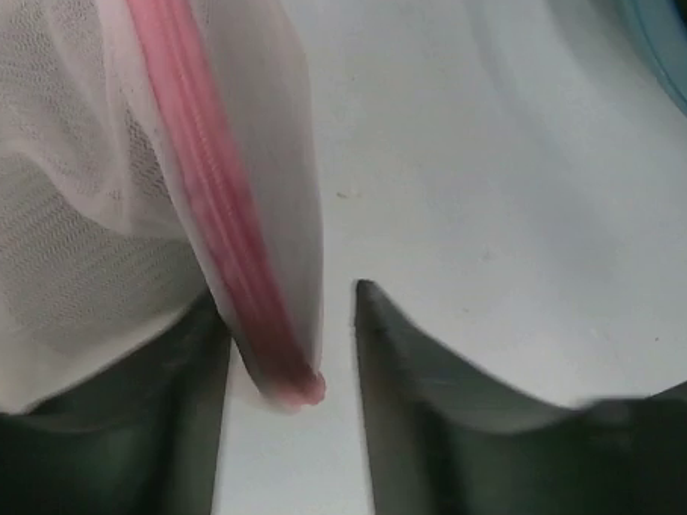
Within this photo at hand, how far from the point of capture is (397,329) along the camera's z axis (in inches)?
4.42

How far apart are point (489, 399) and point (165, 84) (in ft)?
0.235

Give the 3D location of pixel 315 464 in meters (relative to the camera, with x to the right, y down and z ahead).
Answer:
(-0.013, 0.093, 0.271)

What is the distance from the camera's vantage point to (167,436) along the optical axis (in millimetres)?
75

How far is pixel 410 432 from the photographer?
3.13 inches

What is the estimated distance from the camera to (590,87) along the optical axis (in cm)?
23.8

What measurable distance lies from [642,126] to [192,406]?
22.0 centimetres

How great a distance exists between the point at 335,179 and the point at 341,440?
11.6 cm

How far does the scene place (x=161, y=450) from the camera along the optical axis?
0.072 m

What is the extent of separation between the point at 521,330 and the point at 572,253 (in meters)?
0.039

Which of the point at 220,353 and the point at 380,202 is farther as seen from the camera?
the point at 380,202

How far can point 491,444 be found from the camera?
0.157 ft

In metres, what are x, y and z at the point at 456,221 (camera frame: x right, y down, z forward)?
(0.046, -0.015, 0.249)

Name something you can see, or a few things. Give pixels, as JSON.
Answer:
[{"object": "mesh", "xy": [6, 161]}]

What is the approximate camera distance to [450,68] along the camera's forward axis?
0.778 feet

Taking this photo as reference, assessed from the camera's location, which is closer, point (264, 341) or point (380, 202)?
point (264, 341)

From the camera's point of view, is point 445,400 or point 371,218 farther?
point 371,218

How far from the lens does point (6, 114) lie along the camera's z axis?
20.0cm
